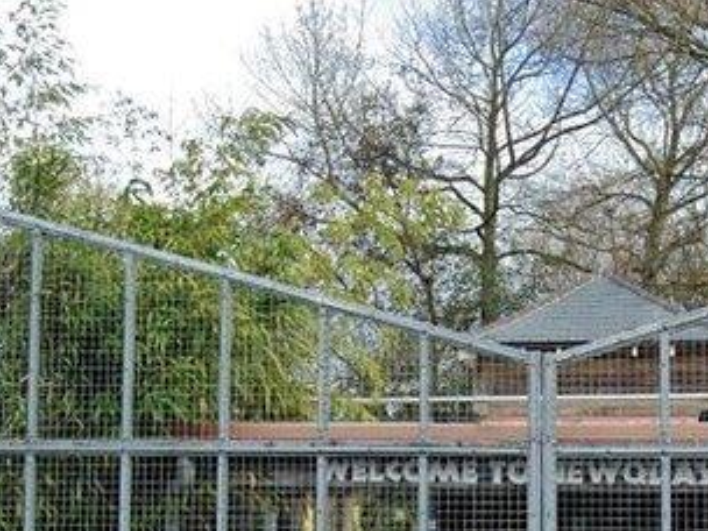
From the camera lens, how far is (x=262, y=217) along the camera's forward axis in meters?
11.1

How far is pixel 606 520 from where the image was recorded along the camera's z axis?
18.6 feet

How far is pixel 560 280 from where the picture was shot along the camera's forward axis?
22.0m

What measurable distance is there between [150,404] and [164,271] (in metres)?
0.73

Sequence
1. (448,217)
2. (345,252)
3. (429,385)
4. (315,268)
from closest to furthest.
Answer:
(429,385)
(315,268)
(345,252)
(448,217)

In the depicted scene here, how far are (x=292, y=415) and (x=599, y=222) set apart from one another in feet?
49.2

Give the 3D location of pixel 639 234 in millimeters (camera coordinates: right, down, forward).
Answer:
(4610, -536, 19770)

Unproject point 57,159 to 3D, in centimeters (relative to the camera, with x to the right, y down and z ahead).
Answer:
(-199, -72, 945)

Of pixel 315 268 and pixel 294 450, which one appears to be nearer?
pixel 294 450

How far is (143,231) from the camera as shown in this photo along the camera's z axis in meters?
9.20

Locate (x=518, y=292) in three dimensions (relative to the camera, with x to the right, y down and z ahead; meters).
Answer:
(2.95, 0.47, 22.27)

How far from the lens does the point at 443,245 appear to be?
70.3ft

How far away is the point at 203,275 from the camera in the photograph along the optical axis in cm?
672

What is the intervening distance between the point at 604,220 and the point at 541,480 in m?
15.7

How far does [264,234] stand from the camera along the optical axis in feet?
34.5

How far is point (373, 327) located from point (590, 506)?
143 centimetres

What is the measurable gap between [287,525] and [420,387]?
103 cm

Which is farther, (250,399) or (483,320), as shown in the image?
(483,320)

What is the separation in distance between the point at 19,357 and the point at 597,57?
9143mm

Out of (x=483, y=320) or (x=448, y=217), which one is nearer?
(x=448, y=217)

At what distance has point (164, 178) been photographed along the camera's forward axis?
11.2 metres

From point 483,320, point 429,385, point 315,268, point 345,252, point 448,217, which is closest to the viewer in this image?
point 429,385

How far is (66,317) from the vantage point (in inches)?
278
